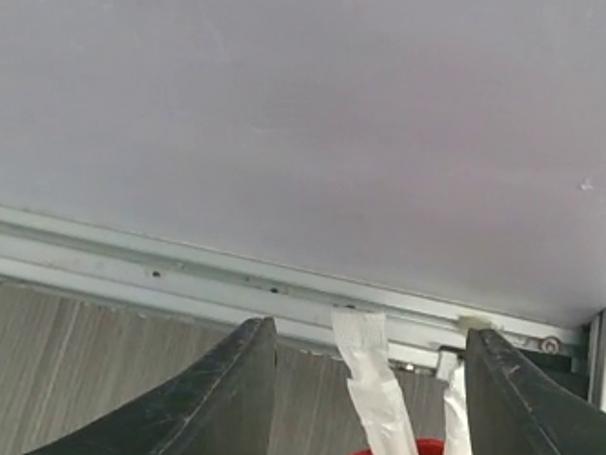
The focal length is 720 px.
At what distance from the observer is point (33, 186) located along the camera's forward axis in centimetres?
42.3

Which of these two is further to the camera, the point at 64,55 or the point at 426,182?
the point at 426,182

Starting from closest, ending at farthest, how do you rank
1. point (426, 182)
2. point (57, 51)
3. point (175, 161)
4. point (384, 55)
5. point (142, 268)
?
point (384, 55) → point (57, 51) → point (426, 182) → point (175, 161) → point (142, 268)

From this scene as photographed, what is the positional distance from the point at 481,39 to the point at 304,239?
0.21 meters

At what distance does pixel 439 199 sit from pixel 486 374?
206 millimetres

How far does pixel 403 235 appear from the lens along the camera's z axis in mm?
369

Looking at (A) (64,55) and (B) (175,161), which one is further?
(B) (175,161)

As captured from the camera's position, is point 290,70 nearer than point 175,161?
Yes

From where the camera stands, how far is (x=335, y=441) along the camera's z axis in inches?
14.58

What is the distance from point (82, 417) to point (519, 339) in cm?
25.7

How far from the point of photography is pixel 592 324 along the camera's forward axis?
16.34 inches

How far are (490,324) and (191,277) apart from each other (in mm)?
189

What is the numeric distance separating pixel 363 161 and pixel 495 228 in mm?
79

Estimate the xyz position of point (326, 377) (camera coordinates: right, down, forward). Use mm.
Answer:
(13, 81, 383)

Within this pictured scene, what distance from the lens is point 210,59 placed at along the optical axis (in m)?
0.26

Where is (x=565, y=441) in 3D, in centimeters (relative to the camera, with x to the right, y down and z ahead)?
(3.2, 2.6, 8.2)

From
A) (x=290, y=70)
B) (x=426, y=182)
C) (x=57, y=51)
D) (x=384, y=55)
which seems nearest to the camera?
(x=384, y=55)

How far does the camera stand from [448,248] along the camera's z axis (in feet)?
1.22

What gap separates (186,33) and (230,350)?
0.15m

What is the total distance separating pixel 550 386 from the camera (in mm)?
103

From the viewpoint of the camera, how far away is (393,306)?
0.45 metres

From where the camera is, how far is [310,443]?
0.37m

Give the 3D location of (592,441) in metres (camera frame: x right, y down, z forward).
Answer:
(0.035, 0.026, 0.081)
